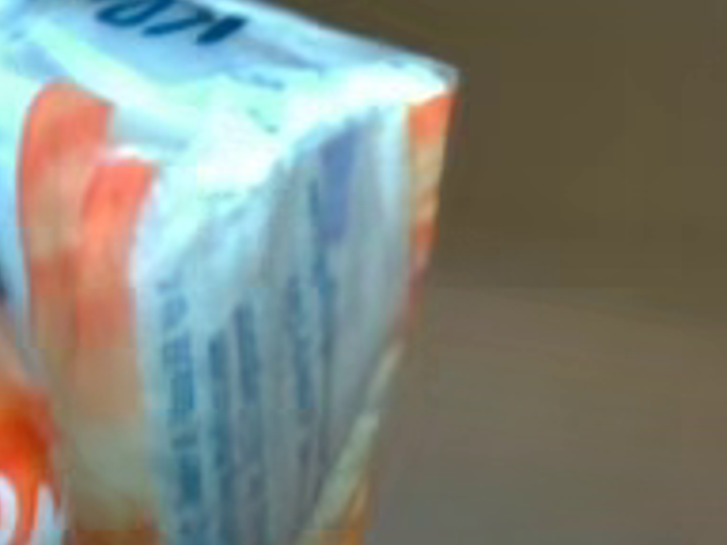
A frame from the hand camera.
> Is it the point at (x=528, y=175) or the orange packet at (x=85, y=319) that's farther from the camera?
The point at (x=528, y=175), I'd say.
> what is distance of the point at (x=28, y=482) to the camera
Estimated at 9.1 centimetres.
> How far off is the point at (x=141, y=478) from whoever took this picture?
Close to 7.4 centimetres.
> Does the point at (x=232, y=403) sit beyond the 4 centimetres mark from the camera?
yes
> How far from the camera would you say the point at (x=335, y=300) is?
Somewhere near 8.0 centimetres.
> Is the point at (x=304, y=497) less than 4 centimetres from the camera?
no
